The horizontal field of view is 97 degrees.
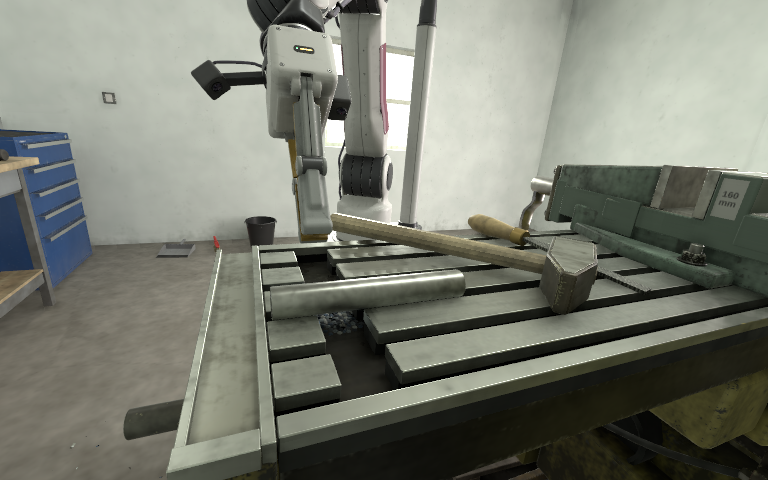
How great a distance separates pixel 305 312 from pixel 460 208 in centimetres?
415.9

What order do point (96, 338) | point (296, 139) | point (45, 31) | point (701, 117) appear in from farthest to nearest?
1. point (701, 117)
2. point (45, 31)
3. point (96, 338)
4. point (296, 139)

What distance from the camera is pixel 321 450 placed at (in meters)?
0.199

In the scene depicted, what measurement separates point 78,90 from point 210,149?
0.982 m

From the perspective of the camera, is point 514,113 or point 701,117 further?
point 514,113

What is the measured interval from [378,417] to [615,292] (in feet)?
1.110

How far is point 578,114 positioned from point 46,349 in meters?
4.953

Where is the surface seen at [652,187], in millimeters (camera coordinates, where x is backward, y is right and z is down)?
(-527, 413, -81)

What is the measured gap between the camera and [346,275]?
1.287 ft

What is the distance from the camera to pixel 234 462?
0.176 meters

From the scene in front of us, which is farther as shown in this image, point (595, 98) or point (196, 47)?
point (595, 98)

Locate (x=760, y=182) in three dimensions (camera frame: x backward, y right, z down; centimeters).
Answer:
(-41.3, 45.4, -6.9)

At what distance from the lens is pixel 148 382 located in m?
1.555

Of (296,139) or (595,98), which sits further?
(595,98)

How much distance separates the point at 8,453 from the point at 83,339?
0.706 m

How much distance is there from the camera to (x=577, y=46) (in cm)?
392.3

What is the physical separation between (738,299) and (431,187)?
3.720 meters

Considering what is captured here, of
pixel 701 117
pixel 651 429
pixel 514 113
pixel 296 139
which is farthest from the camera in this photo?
pixel 514 113

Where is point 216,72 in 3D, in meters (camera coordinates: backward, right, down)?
(-0.334, -0.164, -0.164)

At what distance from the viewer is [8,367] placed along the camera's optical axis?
5.188ft

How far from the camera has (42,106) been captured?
2628 millimetres

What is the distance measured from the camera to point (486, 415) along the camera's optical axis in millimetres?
248

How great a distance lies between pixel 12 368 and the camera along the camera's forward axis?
1577 millimetres
